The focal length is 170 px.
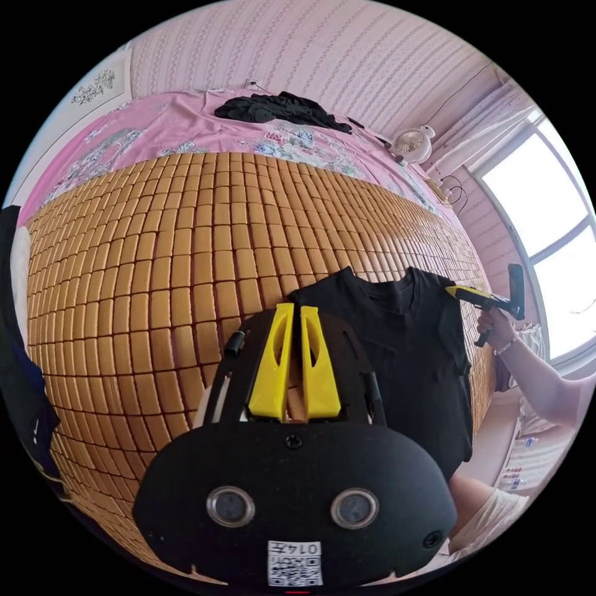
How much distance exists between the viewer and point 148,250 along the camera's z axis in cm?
17.0

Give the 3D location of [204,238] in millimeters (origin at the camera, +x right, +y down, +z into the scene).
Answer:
(-128, -88, 204)

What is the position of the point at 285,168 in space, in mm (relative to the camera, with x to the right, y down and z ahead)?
(-34, -302, 322)

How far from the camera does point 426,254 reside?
434 mm

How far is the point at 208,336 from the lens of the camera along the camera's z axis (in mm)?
171

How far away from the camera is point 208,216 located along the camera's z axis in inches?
8.48

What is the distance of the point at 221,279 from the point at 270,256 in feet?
0.237

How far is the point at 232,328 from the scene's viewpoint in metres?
0.182

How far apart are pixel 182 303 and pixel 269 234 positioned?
0.152 metres

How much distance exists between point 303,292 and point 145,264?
8.24 inches

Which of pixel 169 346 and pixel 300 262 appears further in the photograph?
pixel 300 262

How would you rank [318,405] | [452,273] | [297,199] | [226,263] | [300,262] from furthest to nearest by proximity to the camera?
1. [452,273]
2. [297,199]
3. [300,262]
4. [226,263]
5. [318,405]

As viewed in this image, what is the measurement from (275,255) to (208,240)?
0.093 m

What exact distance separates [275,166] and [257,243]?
233 mm

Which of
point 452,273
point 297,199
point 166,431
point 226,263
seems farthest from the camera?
point 452,273

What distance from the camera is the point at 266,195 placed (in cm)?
26.9

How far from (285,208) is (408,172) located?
105.6 centimetres

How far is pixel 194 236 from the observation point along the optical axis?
0.654 ft

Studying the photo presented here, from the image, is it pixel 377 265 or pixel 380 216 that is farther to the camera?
pixel 380 216

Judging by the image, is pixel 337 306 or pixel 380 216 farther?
pixel 380 216

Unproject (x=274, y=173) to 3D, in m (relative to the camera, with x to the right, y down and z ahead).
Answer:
(-0.054, -0.269, 0.302)

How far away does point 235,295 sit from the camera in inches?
7.70

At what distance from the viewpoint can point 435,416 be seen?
0.250 metres
